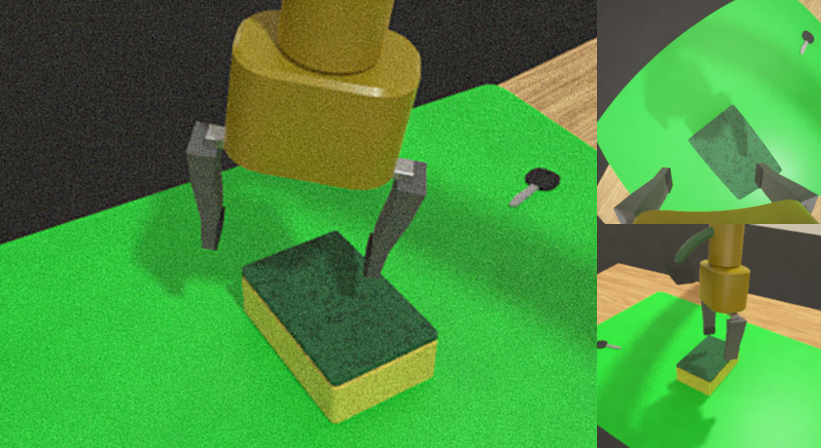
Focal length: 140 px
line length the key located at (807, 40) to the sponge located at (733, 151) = 23 cm.
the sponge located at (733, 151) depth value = 16 cm.
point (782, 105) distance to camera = 19 cm.
